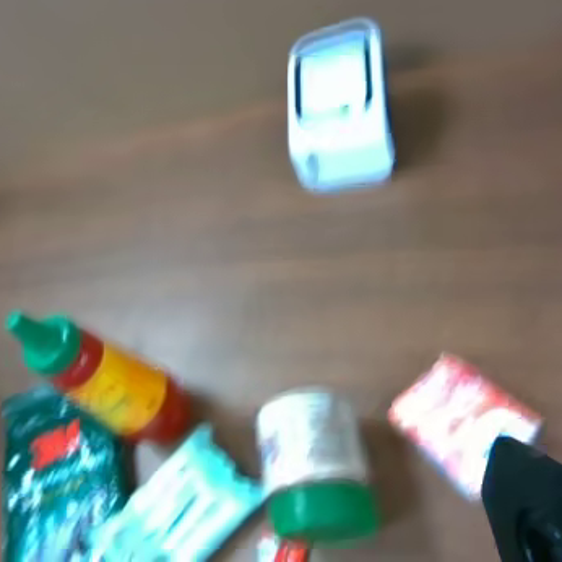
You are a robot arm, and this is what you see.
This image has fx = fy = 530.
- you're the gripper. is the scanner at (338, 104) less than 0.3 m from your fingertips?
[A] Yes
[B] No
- B
